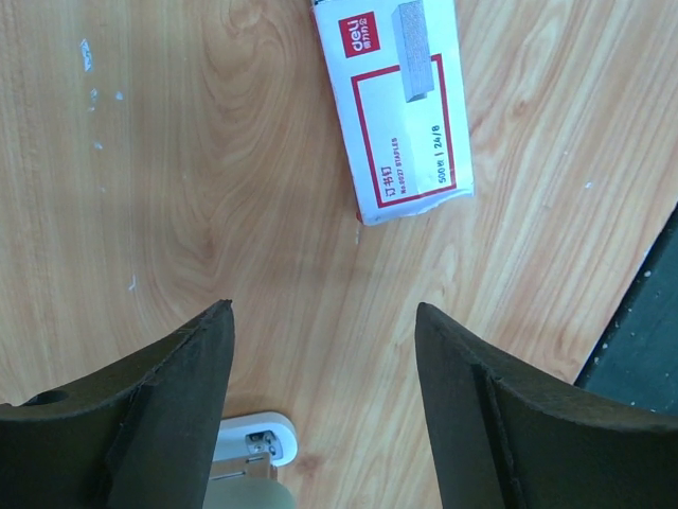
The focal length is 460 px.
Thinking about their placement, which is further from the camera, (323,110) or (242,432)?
(242,432)

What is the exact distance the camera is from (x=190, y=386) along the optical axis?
0.10 metres

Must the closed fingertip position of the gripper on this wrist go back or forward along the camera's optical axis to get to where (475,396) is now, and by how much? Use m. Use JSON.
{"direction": "back", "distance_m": 0.058}

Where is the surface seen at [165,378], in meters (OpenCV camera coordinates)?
(-0.032, 0.023, 0.085)

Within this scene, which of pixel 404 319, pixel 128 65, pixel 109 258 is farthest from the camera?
pixel 404 319

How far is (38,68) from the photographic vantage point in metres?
0.13

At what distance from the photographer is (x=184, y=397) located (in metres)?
0.09

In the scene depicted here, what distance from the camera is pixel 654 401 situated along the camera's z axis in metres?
0.22

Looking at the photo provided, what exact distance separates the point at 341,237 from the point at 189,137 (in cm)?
6.3

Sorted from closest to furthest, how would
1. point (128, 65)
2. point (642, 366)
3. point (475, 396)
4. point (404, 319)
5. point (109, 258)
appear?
point (475, 396) < point (128, 65) < point (109, 258) < point (404, 319) < point (642, 366)

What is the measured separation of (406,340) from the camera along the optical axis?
195 mm

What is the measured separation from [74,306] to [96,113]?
0.08 m

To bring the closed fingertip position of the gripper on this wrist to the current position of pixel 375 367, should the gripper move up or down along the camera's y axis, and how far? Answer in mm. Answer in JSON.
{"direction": "down", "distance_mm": 31}

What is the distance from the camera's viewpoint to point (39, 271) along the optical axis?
16.5 cm

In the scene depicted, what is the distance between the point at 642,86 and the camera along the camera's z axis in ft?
0.50

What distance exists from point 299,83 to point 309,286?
0.07 metres

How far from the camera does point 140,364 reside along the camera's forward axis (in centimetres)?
9.0

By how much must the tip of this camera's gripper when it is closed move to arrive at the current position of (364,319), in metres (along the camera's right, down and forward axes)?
(0.016, 0.008, 0.039)

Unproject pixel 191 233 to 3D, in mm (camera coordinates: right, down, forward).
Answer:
(-53, -7, 164)

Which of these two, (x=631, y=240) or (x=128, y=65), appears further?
(x=631, y=240)

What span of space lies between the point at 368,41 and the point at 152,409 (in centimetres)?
10.8

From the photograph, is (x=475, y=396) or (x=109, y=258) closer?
(x=475, y=396)

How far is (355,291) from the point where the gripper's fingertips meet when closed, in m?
0.03

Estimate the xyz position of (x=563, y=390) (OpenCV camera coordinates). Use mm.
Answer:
(40, 24, 83)

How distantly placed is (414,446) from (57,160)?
19.8 cm

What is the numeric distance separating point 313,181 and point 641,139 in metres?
0.12

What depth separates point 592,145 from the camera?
6.35 inches
